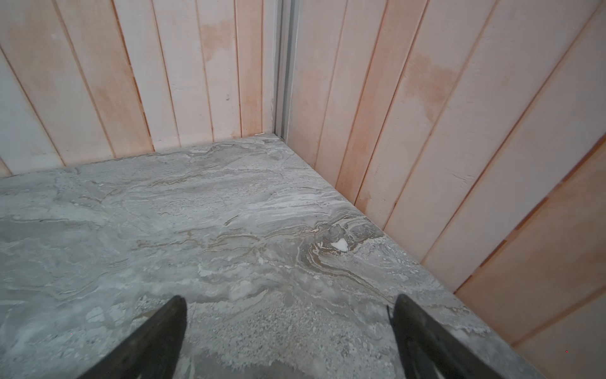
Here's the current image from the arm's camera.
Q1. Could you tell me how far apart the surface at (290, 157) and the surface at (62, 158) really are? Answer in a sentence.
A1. My estimate is 15.6 in.

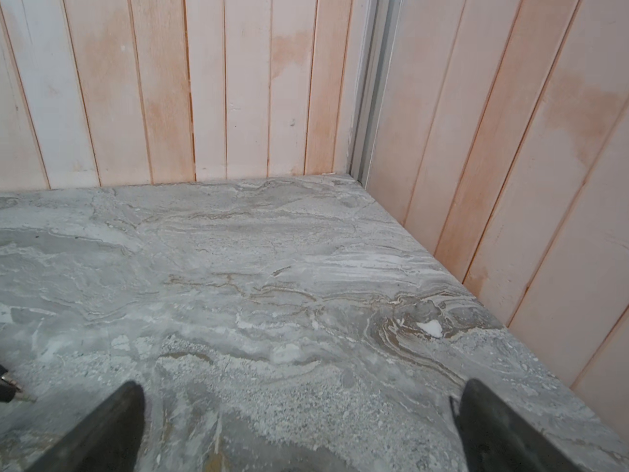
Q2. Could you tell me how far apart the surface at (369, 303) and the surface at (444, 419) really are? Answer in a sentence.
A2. My estimate is 4.1 in.

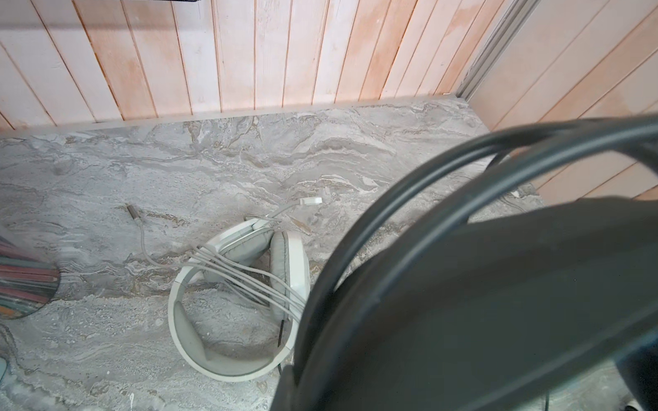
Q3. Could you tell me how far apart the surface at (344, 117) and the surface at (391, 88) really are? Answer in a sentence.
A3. My estimate is 7.5 in.

